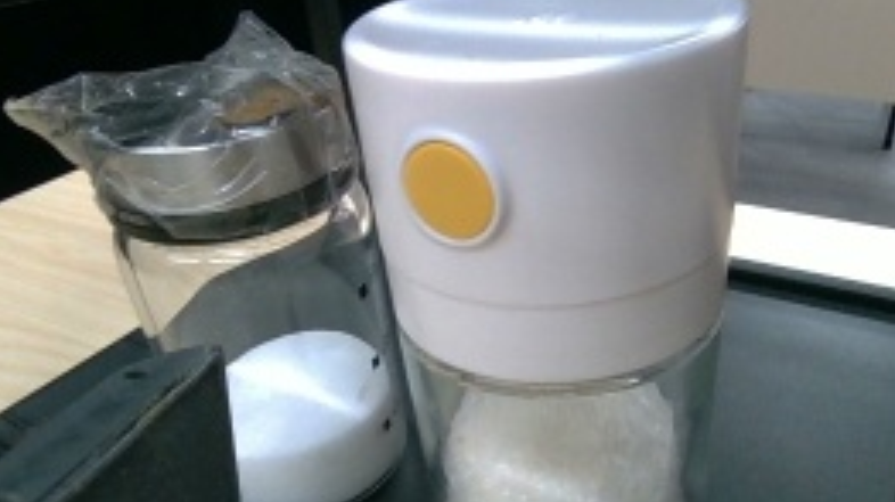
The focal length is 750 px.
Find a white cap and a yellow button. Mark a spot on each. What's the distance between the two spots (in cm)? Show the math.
White cap: at (544, 83), depth ≈ 8.9 cm
Yellow button: at (445, 179), depth ≈ 9.8 cm
Offset across the image ≈ 1.6 cm
Depth offset = 9.8 − 8.9 = 0.9 cm
Straight-line distance = √(offset across the image² + depth offset²) = √(1.6² + 0.9²) = 1.8 cm
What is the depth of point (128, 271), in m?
0.164
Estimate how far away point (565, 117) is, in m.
0.091
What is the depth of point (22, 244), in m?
0.373
